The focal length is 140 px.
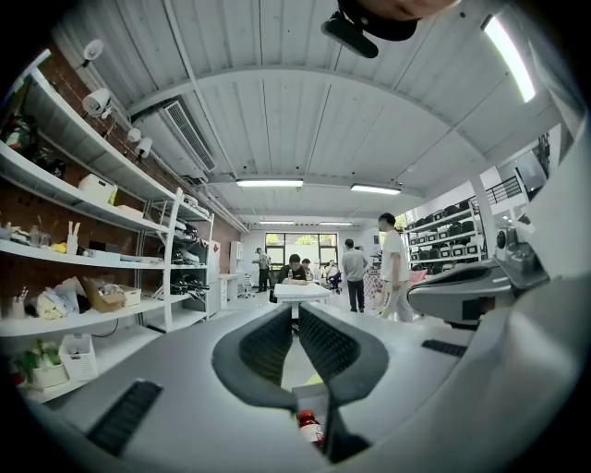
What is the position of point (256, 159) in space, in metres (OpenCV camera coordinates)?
(-0.698, -1.305, 2.139)

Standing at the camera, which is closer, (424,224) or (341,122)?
(341,122)

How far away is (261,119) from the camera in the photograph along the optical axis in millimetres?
1422

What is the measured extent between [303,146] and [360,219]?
139.02 inches

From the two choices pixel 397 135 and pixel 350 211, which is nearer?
pixel 397 135

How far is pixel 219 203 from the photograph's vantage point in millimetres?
2863

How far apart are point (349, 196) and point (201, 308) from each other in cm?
398.8

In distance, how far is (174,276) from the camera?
157.8 cm

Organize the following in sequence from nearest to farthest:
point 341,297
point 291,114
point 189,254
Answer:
point 291,114 → point 189,254 → point 341,297

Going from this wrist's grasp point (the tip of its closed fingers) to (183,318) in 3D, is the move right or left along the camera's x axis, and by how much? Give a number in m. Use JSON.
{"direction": "left", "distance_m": 1.663}

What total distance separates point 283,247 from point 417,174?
14.162ft

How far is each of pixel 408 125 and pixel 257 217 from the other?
4529mm

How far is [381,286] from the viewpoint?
104.34 inches

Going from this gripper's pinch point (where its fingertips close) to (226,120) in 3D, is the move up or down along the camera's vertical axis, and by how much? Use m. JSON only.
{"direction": "up", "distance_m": 1.523}

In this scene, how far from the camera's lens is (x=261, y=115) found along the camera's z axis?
137.1cm

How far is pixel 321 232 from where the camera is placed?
16.221 feet

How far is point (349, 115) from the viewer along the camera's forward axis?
135.4 centimetres

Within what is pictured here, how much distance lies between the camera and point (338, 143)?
182.4cm

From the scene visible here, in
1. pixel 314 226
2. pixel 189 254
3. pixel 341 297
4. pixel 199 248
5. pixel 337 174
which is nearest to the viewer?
pixel 189 254

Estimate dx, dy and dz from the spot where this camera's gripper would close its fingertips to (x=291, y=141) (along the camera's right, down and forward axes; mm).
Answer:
(-98, -1443, 1711)

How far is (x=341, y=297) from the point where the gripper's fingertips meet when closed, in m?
4.385

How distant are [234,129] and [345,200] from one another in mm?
3055

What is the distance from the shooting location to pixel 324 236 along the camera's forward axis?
497.4cm

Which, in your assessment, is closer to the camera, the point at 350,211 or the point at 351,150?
the point at 351,150

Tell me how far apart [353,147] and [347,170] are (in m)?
0.585

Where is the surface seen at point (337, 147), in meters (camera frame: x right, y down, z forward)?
(0.616, -1.374, 1.898)

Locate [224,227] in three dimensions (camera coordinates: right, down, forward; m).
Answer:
(-2.202, -0.260, 3.950)
